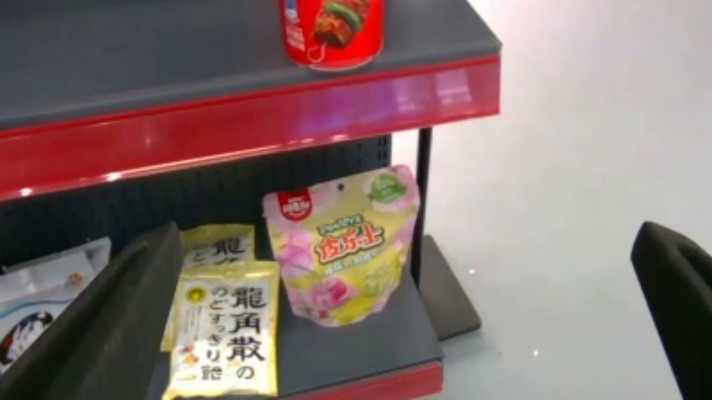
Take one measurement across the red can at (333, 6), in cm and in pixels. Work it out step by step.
Actual span ≈ 6.3 cm
Endpoints: (280, 6), (381, 6)
Apparent span = 381 − 280 = 101 px
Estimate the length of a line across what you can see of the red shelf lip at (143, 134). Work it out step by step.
Actual span ≈ 3.9 cm
Endpoints: (140, 110), (150, 173)
Apparent span = √((150 − 140)² + (173 − 110)²) = 64 px
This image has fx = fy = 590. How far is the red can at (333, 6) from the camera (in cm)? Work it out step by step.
Depth = focal length × actual span ÷ apparent span = 590 × 6.3 ÷ 101 = 36.8 cm
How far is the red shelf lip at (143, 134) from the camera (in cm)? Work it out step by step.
Depth = focal length × actual span ÷ apparent span = 590 × 3.9 ÷ 64 = 36.0 cm
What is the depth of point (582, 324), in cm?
146.3
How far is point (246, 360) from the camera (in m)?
0.721
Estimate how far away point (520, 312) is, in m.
1.481
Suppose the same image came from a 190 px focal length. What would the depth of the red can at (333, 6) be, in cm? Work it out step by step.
Depth = focal length × actual span ÷ apparent span = 190 × 6.3 ÷ 101 = 11.9 cm
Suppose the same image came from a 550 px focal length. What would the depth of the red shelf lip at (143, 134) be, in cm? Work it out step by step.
Depth = focal length × actual span ÷ apparent span = 550 × 3.9 ÷ 64 = 33.5 cm
